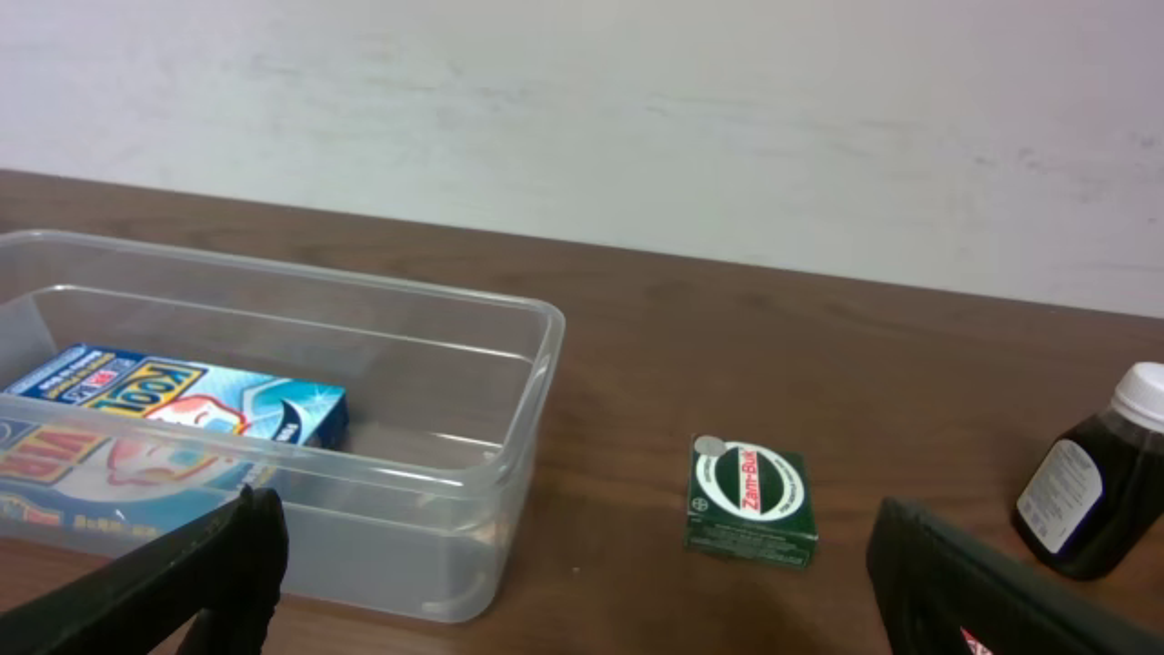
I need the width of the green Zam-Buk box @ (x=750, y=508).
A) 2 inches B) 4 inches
A)
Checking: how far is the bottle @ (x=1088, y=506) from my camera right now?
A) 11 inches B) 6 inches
A)
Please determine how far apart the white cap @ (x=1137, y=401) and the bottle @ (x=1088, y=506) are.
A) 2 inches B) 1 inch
A)
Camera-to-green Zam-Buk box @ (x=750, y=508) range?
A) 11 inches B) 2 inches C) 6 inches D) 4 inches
A)
